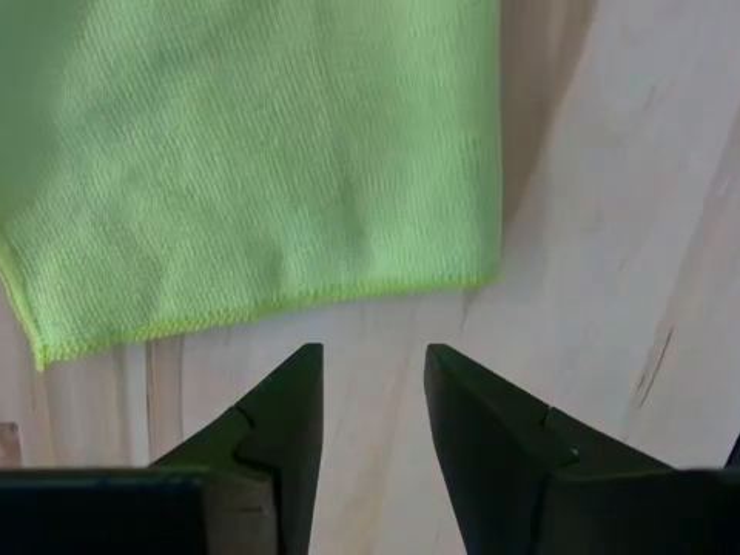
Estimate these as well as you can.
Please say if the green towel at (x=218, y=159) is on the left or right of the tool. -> left
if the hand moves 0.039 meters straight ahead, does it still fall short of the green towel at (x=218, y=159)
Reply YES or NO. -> YES
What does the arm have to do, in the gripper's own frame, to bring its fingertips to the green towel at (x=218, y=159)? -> left: 0.045 meters / up: 0.039 meters / forward: 0.053 meters
